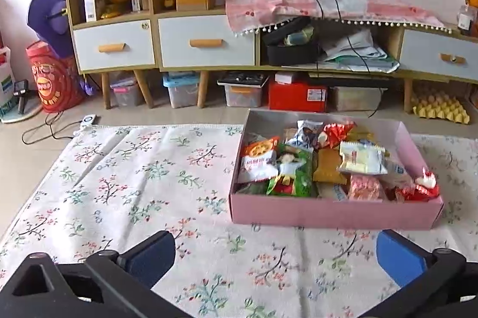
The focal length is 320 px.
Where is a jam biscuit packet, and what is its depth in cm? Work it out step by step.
Pixel: (257, 164)
Endpoints: (241, 160), (275, 160)
Span in pixels = 275 - 241 = 34 px
True span ≈ 4.3 cm
Distance from the camera = focal length * true span / span in pixels = 320 * 4.3 / 34 = 40.5 cm
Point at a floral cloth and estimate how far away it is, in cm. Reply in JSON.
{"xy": [250, 8], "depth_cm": 102.7}
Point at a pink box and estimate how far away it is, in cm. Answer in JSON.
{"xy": [248, 208], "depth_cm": 34.5}
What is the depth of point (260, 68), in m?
1.16
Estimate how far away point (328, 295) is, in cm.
28.8
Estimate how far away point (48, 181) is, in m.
0.40
